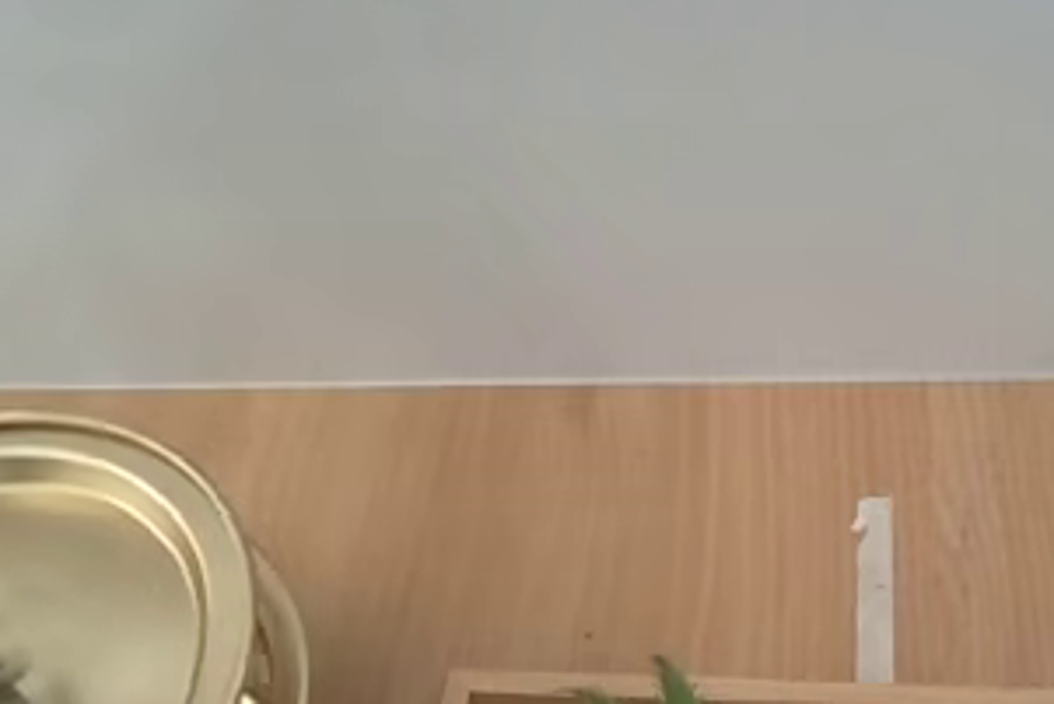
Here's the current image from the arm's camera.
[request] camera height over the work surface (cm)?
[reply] 36.5
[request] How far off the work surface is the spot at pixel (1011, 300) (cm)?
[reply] 3.7
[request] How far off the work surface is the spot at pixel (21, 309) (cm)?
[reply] 4.4
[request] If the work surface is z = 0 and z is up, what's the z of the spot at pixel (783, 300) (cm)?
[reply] 3.9
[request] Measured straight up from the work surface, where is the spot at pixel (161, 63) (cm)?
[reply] 14.6
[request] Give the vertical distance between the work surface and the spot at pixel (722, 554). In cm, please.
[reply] 0.0
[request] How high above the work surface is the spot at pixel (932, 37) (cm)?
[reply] 14.1
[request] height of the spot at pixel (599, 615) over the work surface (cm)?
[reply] 0.0
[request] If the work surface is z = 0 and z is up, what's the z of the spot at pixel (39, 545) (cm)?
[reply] 9.9
